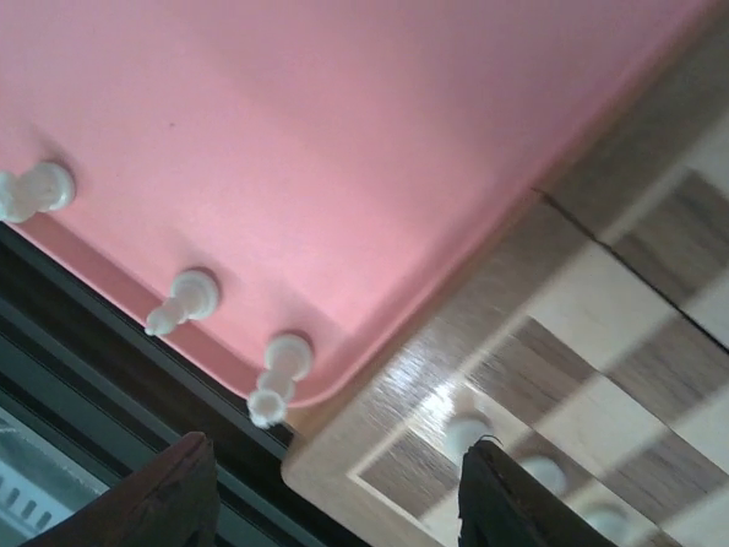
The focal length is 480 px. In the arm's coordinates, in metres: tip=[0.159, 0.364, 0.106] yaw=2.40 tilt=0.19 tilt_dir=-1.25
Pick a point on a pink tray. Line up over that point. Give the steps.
Pink tray: at (325, 152)
Going straight down, the gripper lands at: (384, 302)
Error right in the image ≈ -0.022 m
Error up in the image ≈ 0.053 m
Image right, in the arm's axes = (cos(yaw), sin(yaw)) = (cos(2.40), sin(2.40)) = (-0.737, 0.675)
Image up, in the arm's axes = (-sin(yaw), cos(yaw)) = (-0.675, -0.737)
Move = error right × image right + error up × image up = -0.022 × (-0.737, 0.675) + 0.053 × (-0.675, -0.737) = (-0.020, -0.054) m
Goal = tip + move = (0.159, 0.364) + (-0.020, -0.054) = (0.139, 0.310) m
Distance to move = √((-0.020)² + (-0.054)²) = 0.058 m
Lined up already (within 0.02 m)? 0.058 ≥ 0.02, so no
